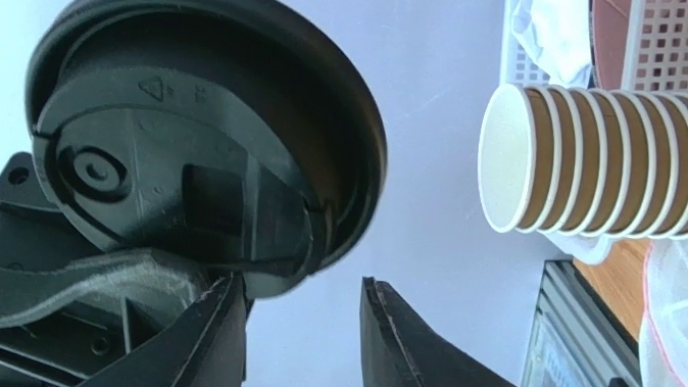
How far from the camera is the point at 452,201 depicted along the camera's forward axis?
0.842 m

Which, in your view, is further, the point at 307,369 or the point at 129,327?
the point at 307,369

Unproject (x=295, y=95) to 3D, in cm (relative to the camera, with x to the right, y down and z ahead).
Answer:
(-1.0, -2.0, 13.7)

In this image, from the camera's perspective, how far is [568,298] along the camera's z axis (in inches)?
32.88

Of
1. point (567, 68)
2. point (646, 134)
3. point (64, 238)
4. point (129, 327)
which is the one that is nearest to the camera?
point (129, 327)

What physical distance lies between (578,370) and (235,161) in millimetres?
761

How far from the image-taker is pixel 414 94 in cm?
77.6

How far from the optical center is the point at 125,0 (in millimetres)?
133

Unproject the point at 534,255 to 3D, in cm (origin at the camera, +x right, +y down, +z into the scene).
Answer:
(25.2, 8.3, 89.4)

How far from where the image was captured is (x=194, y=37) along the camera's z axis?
0.133m

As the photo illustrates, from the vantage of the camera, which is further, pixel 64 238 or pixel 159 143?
pixel 64 238

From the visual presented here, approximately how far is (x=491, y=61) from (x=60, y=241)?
624 millimetres

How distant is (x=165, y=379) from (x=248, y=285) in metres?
0.080

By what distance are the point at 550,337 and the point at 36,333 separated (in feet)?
2.572

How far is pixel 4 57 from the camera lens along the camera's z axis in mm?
699

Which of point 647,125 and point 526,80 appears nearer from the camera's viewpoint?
point 647,125

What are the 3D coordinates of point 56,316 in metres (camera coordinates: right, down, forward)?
(-0.097, 0.041, 0.215)

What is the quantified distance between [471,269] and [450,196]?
0.378ft

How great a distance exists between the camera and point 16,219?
23.6cm

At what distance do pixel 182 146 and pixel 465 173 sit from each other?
705 millimetres

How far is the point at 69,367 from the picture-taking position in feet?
0.694

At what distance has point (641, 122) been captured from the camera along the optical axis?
37.4 cm

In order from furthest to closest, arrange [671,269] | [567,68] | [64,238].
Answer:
[567,68]
[671,269]
[64,238]
